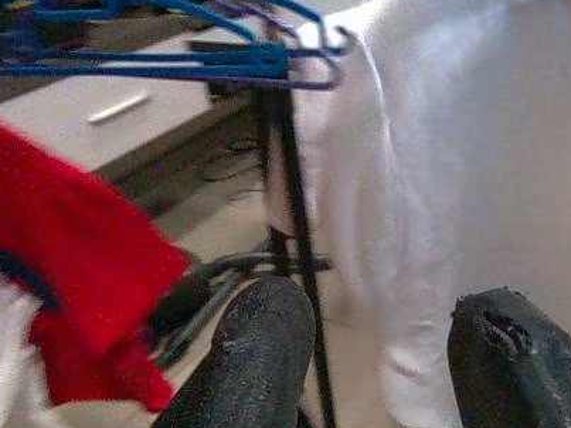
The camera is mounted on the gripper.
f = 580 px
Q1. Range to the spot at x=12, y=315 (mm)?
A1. Maybe 466 millimetres.

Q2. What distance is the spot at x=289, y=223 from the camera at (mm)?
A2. I'd say 608 millimetres.

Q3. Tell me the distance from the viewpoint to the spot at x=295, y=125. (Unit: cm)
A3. About 57.2 centimetres.

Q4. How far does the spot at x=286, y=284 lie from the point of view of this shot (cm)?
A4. Approximately 9.0 centimetres.

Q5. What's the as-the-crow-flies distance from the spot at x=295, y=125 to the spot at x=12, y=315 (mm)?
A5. Looks like 299 millimetres.

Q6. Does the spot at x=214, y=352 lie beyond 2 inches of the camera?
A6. Yes.

